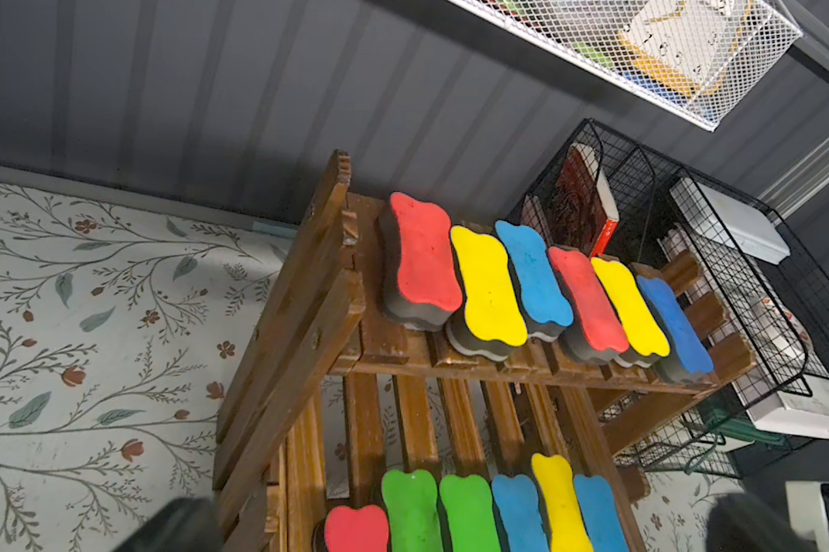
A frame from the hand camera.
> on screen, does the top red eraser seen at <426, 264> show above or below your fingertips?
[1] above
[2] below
[1]
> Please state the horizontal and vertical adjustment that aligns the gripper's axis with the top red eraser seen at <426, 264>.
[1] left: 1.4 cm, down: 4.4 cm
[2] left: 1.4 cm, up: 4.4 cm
[1]
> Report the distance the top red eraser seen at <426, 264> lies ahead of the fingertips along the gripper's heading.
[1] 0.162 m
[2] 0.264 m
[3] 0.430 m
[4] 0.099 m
[1]
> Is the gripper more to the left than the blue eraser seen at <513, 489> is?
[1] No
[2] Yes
[2]
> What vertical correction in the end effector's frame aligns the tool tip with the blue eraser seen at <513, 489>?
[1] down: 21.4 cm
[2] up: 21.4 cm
[1]
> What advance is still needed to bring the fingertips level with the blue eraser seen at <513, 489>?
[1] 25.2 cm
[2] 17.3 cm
[2]
